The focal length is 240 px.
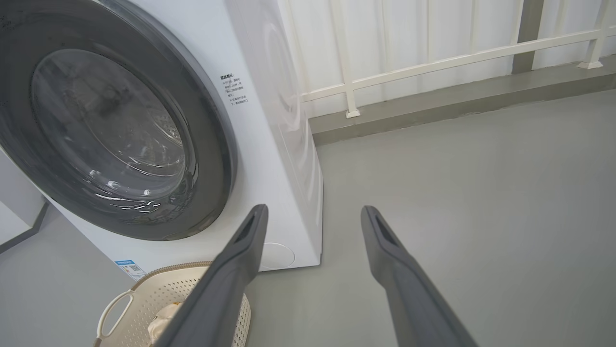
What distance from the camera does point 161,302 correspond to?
552mm

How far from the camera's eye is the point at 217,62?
0.332 meters

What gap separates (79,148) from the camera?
0.464 m

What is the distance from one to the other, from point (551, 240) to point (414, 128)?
2.137 feet

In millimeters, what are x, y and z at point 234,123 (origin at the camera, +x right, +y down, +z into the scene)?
(-114, -77, 380)

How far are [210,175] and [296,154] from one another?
0.601 feet

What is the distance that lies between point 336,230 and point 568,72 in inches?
47.53

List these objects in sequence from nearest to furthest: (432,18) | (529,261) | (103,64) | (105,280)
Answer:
(103,64) → (529,261) → (105,280) → (432,18)

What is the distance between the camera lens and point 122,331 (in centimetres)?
47.0

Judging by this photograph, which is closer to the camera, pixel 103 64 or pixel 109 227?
pixel 103 64

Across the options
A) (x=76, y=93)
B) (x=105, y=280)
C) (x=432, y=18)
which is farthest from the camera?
(x=432, y=18)

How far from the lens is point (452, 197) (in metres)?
0.656

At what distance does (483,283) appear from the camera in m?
0.451

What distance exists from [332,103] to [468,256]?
34.01 inches

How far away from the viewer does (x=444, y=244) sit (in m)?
0.546

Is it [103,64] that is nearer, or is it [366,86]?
[103,64]

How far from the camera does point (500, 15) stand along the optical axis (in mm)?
906

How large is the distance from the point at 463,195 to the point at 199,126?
0.676 metres

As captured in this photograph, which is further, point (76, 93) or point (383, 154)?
point (383, 154)

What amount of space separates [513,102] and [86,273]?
1.748 m

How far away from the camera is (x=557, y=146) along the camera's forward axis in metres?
0.698

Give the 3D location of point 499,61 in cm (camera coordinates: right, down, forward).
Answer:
(86.8, -49.7, 104.0)

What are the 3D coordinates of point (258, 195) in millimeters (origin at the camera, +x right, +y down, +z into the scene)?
(-92, 45, 457)
